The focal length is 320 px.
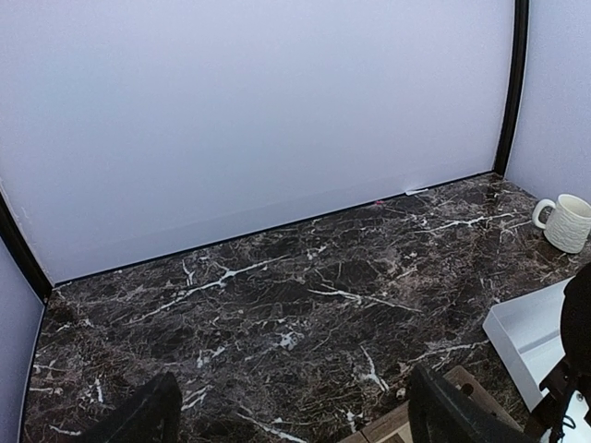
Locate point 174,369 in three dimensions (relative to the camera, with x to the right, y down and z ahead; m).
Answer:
(-0.146, 0.189, 0.361)

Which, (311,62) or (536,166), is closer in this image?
(311,62)

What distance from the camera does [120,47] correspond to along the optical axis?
0.377 m

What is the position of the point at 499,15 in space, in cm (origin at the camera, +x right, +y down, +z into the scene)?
(51.9, -51.0, 53.9)

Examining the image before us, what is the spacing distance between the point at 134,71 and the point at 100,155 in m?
0.147

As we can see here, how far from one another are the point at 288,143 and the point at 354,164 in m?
0.152

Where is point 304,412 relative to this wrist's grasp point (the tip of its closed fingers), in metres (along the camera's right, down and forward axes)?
(0.016, 0.156, 0.217)

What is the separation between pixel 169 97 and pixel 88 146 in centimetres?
15.6

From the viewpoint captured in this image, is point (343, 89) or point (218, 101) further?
point (343, 89)

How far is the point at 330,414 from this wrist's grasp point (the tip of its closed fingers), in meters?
0.267

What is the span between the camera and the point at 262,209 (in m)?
0.610

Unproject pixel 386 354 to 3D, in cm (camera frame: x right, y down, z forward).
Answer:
(12.4, 16.6, 36.1)

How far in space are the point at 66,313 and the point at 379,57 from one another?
0.726 meters

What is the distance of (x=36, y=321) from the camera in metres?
0.464

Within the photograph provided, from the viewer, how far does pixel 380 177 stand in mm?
669

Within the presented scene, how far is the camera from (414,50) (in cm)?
53.5

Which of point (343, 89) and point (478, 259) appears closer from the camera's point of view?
point (478, 259)

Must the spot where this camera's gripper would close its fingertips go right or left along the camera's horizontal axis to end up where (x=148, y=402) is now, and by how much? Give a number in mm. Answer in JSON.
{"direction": "left", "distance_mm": 40}

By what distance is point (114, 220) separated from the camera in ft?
1.681

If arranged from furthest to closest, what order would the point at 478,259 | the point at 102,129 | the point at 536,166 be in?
the point at 536,166 > the point at 478,259 > the point at 102,129

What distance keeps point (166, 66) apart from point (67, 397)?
1.637 ft

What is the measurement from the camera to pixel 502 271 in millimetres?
450

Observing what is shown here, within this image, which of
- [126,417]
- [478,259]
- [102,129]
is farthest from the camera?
[478,259]

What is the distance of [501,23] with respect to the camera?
0.554 meters

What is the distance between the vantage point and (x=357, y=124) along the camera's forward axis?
1.913 ft

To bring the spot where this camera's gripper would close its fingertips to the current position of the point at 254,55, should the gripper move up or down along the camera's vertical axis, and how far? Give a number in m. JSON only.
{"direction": "up", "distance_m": 0.320}

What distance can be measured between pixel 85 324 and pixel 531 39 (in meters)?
1.165
